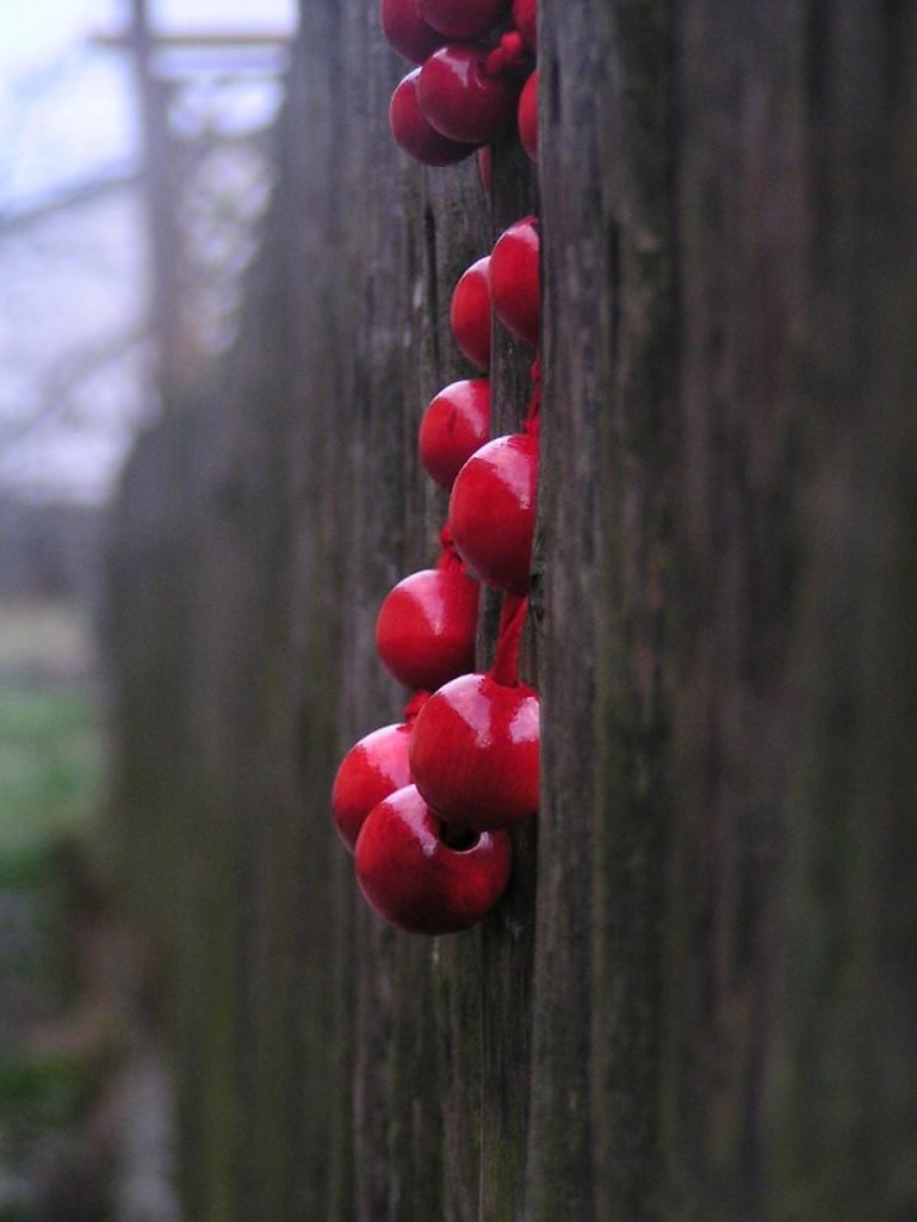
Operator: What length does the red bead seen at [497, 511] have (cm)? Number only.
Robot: 1.9
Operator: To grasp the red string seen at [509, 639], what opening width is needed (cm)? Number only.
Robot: 0.3
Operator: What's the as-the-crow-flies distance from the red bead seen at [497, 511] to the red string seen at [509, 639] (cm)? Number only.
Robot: 1.7
